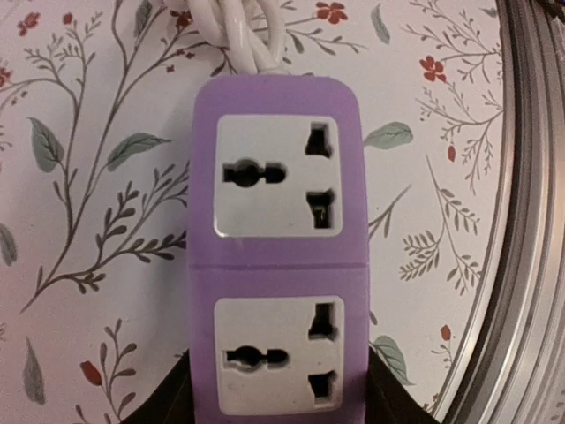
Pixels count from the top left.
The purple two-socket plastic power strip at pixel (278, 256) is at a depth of 7.8 centimeters.
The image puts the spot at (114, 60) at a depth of 11.0 centimeters.
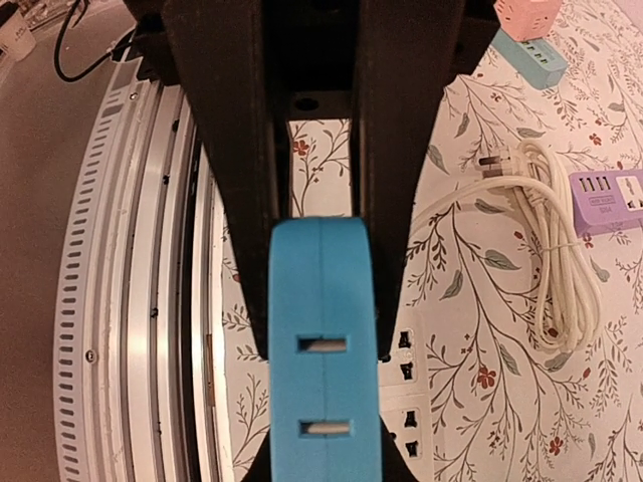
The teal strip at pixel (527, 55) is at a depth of 28.5 centimeters.
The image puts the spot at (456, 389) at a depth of 21.0 centimeters.
